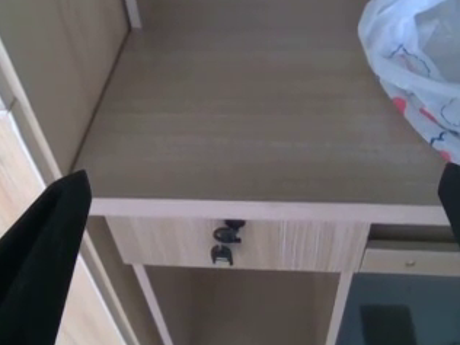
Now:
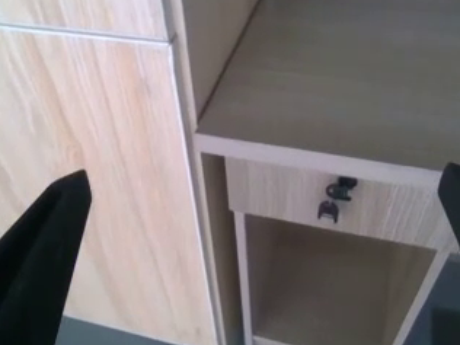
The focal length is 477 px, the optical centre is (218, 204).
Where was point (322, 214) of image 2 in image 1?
[216, 258]
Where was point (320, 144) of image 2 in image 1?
[199, 190]
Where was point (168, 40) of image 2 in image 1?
[5, 107]
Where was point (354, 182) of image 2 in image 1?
[241, 223]
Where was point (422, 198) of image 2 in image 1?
[313, 229]
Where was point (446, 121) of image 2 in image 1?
[323, 146]
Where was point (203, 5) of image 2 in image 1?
[45, 60]
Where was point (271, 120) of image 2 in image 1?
[145, 169]
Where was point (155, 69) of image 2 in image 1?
[0, 138]
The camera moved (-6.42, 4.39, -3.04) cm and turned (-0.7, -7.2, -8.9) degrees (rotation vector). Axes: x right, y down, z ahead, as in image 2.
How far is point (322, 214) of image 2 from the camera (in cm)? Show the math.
In image 1: (216, 258)
Lens distortion: small
With the camera's turn undone = (216, 258) rotated by (0.7, 7.2, 8.9) degrees = (268, 256)
Parallax in x = 268 - 322 = -54 px
Pixels from centre = 268 - 218 = 50 px
Depth = (focal length * move right - pixels from centre * move ahead) / parallax = (477 * (-6.42) - 50 * (-3.04)) / (-54) = (-3062.34 - (-152)) / (-54) = -2910.34 / (-54) = 53.9 cm
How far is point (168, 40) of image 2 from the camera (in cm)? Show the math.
In image 1: (5, 107)
Lens distortion: small
With the camera's turn undone = (5, 107) rotated by (0.7, 7.2, 8.9) degrees = (90, 79)
Parallax in x = 90 - 168 = -78 px
Pixels from centre = 90 - 218 = -128 px
Depth = (focal length * move right - pixels from centre * move ahead) / parallax = (477 * (-6.42) - (-128) * (-3.04)) / (-78) = (-3062.34 - 389.12) / (-78) = -3451.46 / (-78) = 44.2 cm
